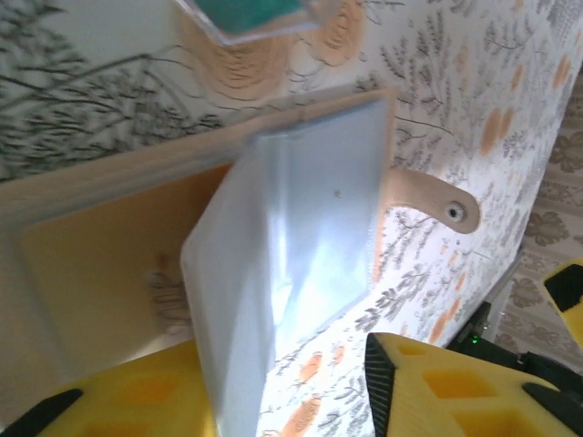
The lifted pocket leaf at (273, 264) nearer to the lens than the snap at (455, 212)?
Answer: Yes
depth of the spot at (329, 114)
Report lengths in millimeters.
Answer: Approximately 132 mm
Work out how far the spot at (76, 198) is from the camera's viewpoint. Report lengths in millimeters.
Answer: Approximately 77 mm
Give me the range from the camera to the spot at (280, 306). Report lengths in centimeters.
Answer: Approximately 13.7 cm
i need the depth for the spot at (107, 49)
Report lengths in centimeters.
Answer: Approximately 7.5 cm
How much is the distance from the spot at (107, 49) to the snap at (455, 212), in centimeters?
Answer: Approximately 15.0 cm
